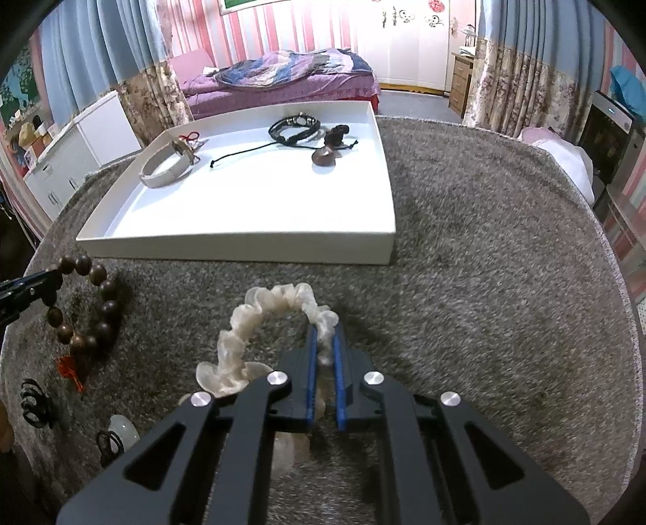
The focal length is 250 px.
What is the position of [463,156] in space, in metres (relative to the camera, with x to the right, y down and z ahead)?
(0.173, -0.135, 0.251)

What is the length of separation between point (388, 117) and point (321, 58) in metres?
2.252

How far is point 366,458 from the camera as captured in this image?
10.3 centimetres

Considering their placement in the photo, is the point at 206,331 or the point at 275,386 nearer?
the point at 275,386

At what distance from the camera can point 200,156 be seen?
0.291m

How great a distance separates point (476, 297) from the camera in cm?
15.1

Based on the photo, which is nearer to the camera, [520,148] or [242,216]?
[242,216]

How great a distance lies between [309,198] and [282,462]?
0.200 meters

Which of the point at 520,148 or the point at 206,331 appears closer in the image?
the point at 206,331

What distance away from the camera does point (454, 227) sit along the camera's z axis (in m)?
0.188

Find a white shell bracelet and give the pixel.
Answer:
(259, 319)

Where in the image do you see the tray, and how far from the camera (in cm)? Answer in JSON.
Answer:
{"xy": [242, 242], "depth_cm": 16.1}

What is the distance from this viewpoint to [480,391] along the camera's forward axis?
4.51 inches

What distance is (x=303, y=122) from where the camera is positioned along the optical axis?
299 mm

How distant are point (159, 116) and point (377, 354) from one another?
5.691ft

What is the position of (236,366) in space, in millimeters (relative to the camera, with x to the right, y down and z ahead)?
(-40, 47, 104)

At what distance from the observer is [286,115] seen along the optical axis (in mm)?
300

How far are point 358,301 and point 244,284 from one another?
81 mm

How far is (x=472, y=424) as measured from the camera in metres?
0.048
